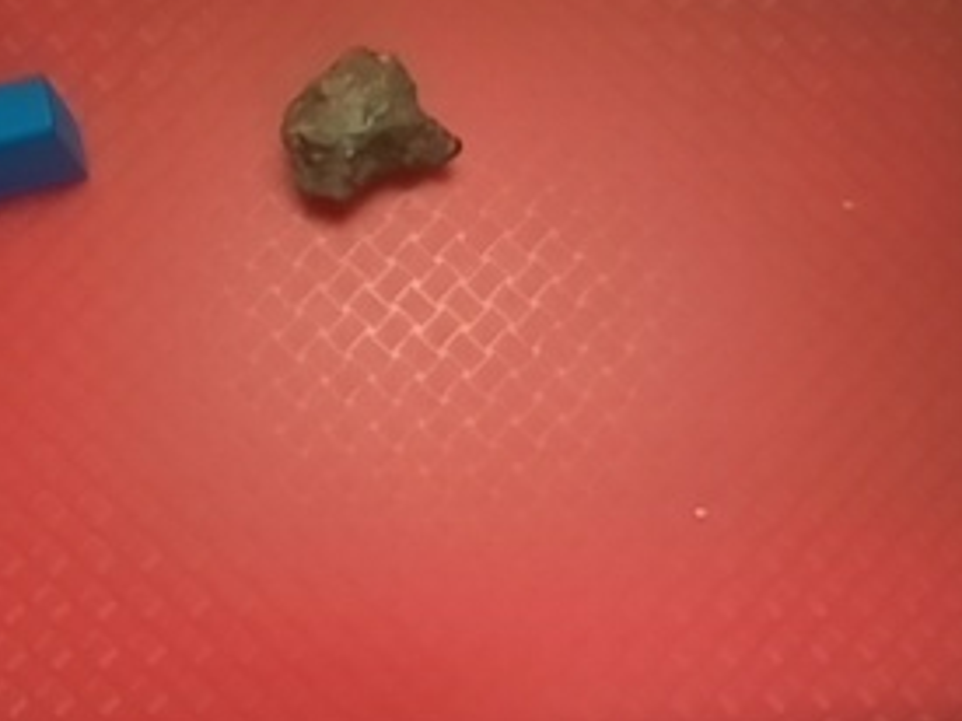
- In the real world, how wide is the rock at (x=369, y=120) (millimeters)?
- Approximately 37 mm
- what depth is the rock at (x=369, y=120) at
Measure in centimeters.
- Approximately 26.8 cm
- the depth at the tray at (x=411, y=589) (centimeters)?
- Approximately 27.9 cm
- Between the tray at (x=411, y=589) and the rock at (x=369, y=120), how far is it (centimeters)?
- Approximately 11.1 cm
